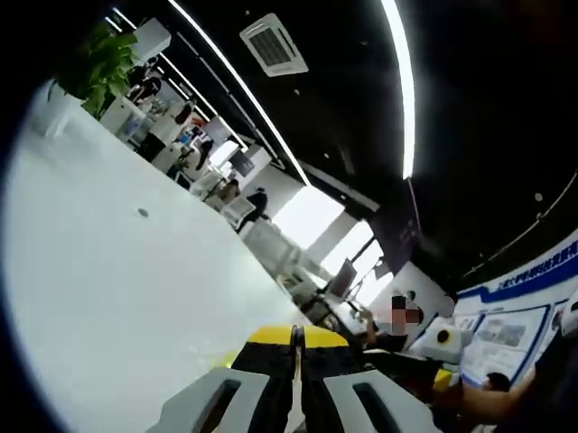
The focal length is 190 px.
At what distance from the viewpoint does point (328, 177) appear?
4.612m

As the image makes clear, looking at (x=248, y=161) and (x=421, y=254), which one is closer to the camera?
(x=248, y=161)

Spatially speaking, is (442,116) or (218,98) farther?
(218,98)

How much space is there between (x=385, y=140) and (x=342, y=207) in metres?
3.239

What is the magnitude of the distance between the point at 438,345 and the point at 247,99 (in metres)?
5.248

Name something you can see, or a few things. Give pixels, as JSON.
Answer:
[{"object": "bare tabletop", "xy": [135, 298]}]

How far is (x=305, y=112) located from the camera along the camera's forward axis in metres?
2.875

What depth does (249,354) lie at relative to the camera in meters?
0.068

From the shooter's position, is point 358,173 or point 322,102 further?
point 358,173

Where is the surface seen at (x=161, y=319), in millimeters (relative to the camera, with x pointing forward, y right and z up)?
(221, -216, -132)

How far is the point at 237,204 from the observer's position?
2951 mm

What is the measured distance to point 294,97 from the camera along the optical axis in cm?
264.0

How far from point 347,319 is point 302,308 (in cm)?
28.9

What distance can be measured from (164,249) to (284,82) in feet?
10.640

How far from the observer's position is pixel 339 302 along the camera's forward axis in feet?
3.604

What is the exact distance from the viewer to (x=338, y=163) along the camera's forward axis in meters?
3.793

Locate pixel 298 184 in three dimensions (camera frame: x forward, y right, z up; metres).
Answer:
(6.059, -0.008, 1.666)

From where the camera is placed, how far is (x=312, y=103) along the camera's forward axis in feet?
8.358
